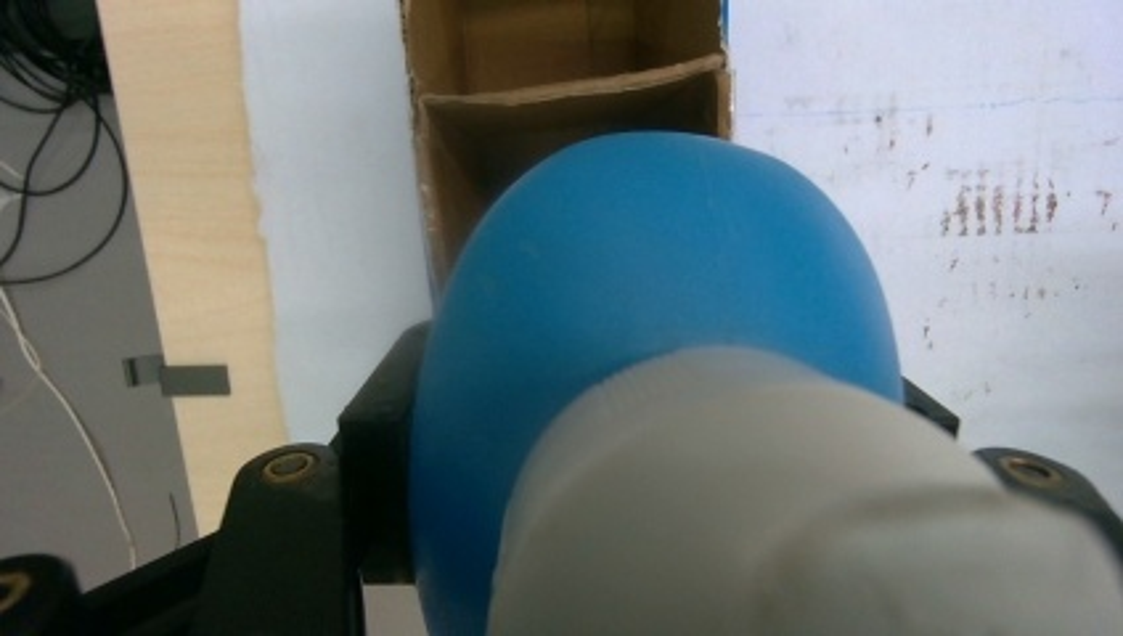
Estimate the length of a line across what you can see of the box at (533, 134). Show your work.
Real span ~ 9.9 cm
Edge pixels: (417, 146), (728, 115)
Span in the image = sqrt((728 - 417)**2 + (146 - 115)**2) = 313 px
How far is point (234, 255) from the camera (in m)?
0.36
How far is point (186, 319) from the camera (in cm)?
37.2
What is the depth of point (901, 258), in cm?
35.8
